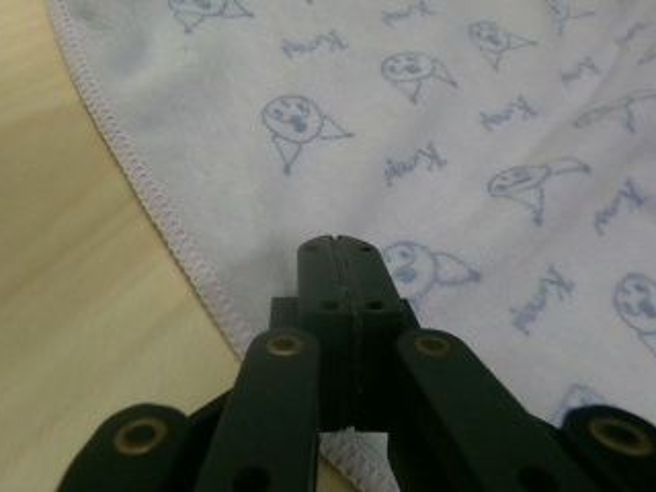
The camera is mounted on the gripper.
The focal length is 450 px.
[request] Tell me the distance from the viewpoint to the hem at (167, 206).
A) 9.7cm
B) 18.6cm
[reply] A
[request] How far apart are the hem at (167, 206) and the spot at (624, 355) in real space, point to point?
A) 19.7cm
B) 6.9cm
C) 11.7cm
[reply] C
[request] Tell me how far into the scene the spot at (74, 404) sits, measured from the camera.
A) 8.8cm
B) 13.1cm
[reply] A
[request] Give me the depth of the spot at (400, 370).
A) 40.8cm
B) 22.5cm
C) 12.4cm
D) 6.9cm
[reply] D
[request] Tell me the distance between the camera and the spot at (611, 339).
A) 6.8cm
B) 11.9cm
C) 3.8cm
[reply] B
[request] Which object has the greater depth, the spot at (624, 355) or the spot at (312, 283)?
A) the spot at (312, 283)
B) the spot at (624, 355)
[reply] B
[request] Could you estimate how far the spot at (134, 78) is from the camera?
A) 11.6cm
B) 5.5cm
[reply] A
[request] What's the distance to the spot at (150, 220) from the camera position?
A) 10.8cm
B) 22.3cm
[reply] A
